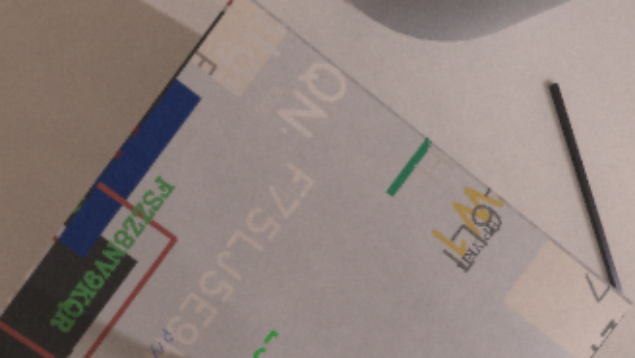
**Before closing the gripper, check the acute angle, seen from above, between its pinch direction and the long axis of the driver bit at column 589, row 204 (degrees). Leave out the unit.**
68

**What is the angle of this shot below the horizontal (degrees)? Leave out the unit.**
81

